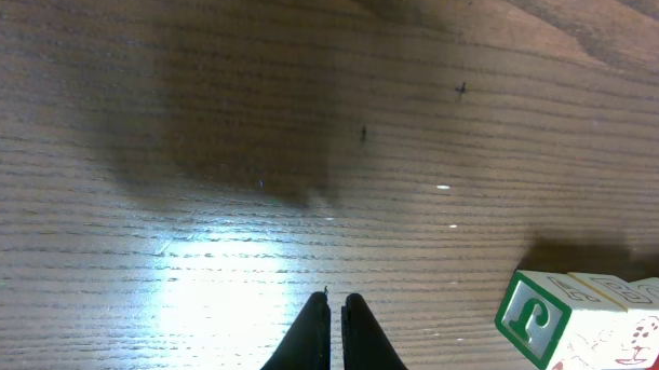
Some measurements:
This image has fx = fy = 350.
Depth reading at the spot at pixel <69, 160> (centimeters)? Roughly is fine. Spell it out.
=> ten centimetres
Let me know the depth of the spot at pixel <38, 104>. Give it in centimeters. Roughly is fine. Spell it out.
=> nine centimetres
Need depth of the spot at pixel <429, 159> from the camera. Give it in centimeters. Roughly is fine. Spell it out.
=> thirteen centimetres
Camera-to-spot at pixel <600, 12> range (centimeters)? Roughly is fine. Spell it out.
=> thirteen centimetres
